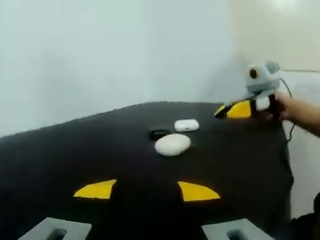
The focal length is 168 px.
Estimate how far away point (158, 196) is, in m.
0.161
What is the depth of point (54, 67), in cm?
56.6
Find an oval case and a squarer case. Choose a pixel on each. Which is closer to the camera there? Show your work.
Oval case: at (172, 144), depth ≈ 26.6 cm
Squarer case: at (186, 125), depth ≈ 38.4 cm
Compare the depths: 26.6 < 38.4
Closer: oval case
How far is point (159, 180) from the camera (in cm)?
19.7
